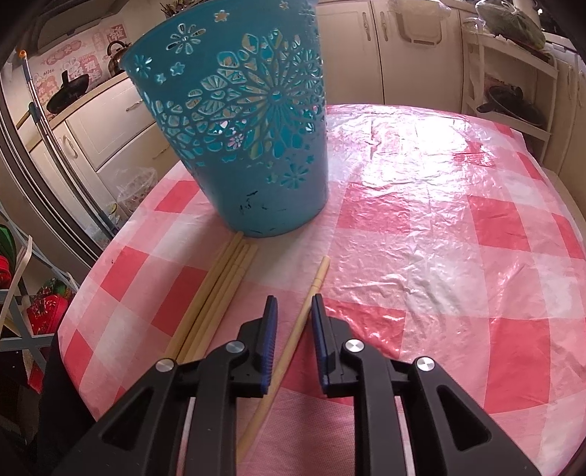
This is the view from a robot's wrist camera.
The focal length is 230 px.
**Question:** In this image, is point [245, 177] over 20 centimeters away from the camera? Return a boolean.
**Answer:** false

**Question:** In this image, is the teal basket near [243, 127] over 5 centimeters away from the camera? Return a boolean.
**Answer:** true

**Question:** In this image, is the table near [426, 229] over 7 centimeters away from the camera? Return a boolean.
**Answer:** true

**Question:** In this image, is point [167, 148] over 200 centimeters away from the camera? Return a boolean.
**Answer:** false

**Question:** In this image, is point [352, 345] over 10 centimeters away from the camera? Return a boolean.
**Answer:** false

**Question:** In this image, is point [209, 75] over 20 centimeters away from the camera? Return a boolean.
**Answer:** false

